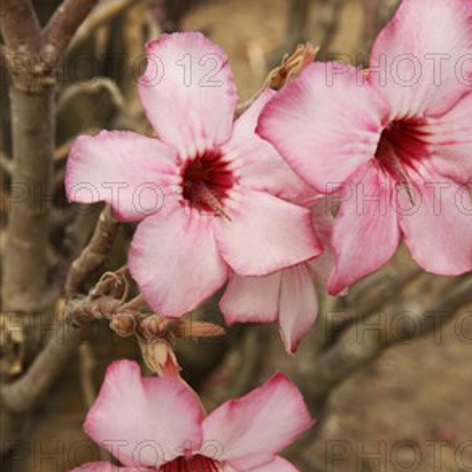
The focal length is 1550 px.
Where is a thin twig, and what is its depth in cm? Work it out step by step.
Pixel: (92, 253)
Edge pixels: (68, 295), (111, 213)
Size in pixels = √((111 - 68)² + (295 - 213)²) = 93 px
Real size ≈ 2.0 cm
Distance from the camera = focal length × real size / size in pixels = 1550 × 2.0 / 93 = 33.3 cm
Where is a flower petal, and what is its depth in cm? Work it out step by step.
Pixel: (364, 226)
Edge pixels: (339, 292), (380, 166)
Size in pixels = √((380 - 339)² + (292 - 166)²) = 133 px
Real size ≈ 2.5 cm
Distance from the camera = focal length × real size / size in pixels = 1550 × 2.5 / 133 = 29.1 cm
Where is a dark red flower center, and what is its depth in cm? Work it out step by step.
Pixel: (400, 150)
Edge pixels: (401, 120), (409, 200)
Size in pixels = √((409 - 401)² + (200 - 120)²) = 80 px
Real size ≈ 1.6 cm
Distance from the camera = focal length × real size / size in pixels = 1550 × 1.6 / 80 = 31.0 cm
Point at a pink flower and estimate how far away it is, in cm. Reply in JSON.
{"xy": [409, 137], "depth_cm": 31.3}
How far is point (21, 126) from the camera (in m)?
0.367
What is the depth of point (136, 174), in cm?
30.3
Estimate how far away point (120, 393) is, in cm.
30.7
